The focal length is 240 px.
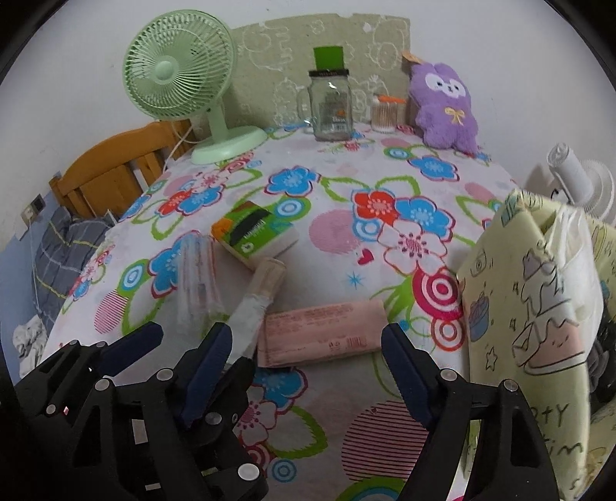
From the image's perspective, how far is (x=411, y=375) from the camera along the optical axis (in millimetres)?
78

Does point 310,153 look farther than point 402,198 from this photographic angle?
Yes

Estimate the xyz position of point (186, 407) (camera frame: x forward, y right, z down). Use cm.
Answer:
(6.3, -4.1, 4.9)

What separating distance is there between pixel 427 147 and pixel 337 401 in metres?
0.435

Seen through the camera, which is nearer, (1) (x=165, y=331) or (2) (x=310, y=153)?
(1) (x=165, y=331)

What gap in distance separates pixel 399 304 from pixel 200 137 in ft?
2.098

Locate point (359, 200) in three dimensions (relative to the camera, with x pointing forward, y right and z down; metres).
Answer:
(0.261, 0.061, -0.073)

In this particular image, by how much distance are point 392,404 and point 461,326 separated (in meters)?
0.080

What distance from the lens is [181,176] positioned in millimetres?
390

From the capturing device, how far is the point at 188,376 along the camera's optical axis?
0.242ft

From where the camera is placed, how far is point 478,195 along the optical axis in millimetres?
254

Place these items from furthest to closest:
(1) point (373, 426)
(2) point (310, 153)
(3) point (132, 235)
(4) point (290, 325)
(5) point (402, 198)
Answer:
(2) point (310, 153)
(3) point (132, 235)
(5) point (402, 198)
(4) point (290, 325)
(1) point (373, 426)

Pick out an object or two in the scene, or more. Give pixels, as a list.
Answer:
- yellow bag (531, 308)

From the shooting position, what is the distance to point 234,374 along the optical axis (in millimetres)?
103

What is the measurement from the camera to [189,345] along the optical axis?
0.165 meters

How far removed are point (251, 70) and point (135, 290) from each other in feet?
1.690

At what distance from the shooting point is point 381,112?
1.272ft

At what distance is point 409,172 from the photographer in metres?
0.297
